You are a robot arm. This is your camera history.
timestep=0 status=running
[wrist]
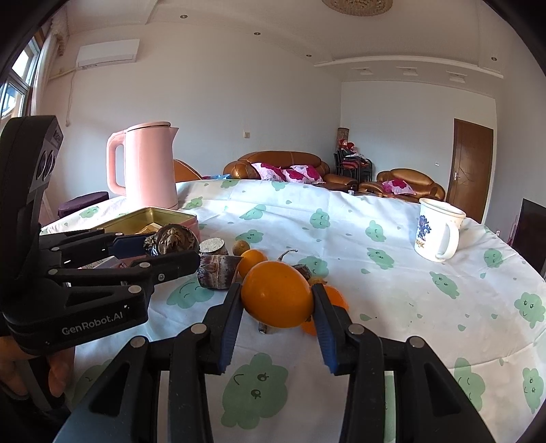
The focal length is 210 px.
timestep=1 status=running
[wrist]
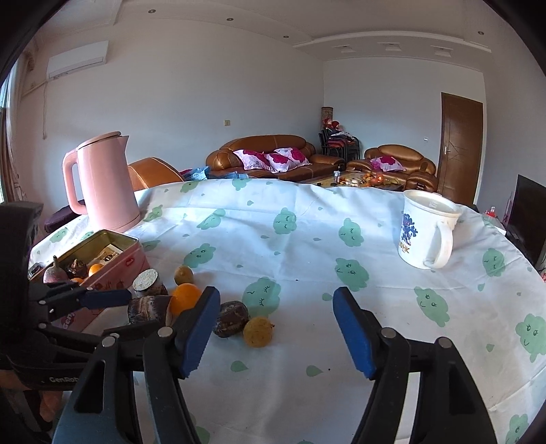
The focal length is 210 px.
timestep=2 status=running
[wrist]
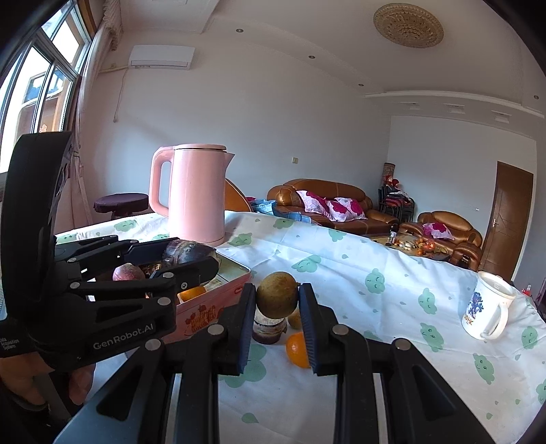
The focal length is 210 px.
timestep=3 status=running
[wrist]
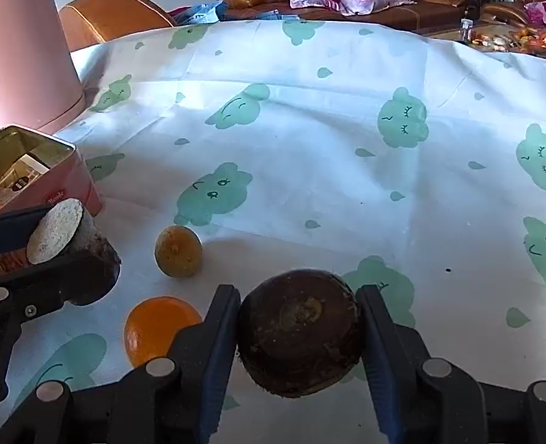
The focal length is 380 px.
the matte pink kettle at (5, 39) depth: 0.283 m.
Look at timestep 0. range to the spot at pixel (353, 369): 0.060 m.
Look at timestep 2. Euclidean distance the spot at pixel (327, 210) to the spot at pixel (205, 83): 2.289 m.
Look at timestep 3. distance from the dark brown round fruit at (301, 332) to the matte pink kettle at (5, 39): 0.401 m.
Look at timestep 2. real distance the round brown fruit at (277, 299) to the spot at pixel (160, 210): 0.451 m.
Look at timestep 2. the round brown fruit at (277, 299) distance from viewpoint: 0.113 m.
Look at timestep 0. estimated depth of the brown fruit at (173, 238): 0.144 m.
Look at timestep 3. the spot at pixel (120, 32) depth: 1.120 m.
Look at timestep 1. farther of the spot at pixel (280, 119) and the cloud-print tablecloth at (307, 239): The spot at pixel (280, 119).
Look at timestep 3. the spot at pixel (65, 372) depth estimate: 0.154 m.
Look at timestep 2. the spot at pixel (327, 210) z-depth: 2.610 m.
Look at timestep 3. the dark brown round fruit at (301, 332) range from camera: 0.101 m.
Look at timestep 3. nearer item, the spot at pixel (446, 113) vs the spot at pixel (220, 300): The spot at pixel (220, 300).
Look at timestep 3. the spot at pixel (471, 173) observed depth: 0.240 m.
